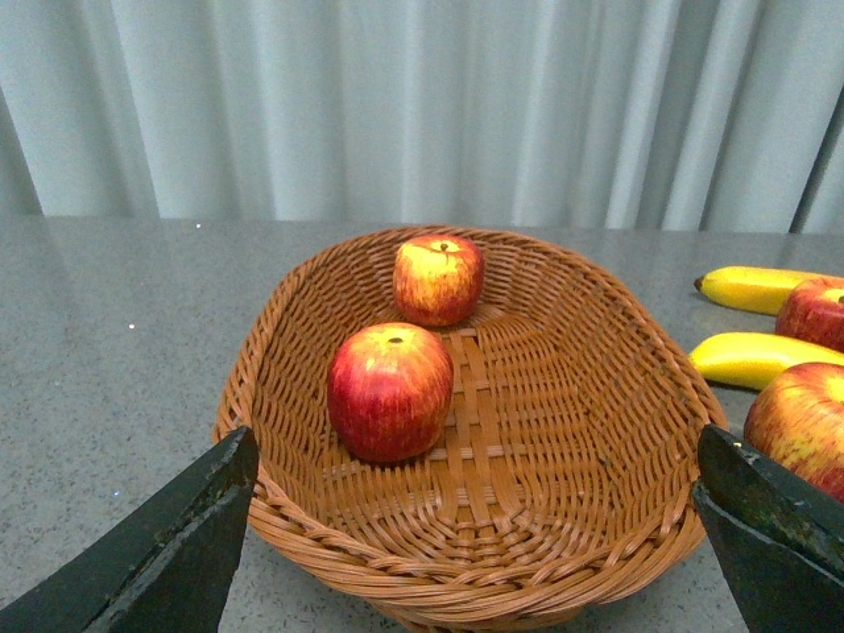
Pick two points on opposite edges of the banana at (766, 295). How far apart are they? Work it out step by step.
Real span ≈ 4.0 cm
Opposite edges: (765, 312), (770, 268)
Span in the image = √((770 − 765)² + (312 − 268)²) = 44 px
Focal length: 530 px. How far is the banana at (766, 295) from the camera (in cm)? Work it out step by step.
Depth = focal length × real span / span in the image = 530 × 4.0 / 44 = 48.2 cm
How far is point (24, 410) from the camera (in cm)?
33.8
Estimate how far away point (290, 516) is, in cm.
18.6
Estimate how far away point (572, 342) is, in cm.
37.5
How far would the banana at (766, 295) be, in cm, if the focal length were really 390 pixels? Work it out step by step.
Depth = focal length × real span / span in the image = 390 × 4.0 / 44 = 35.5 cm
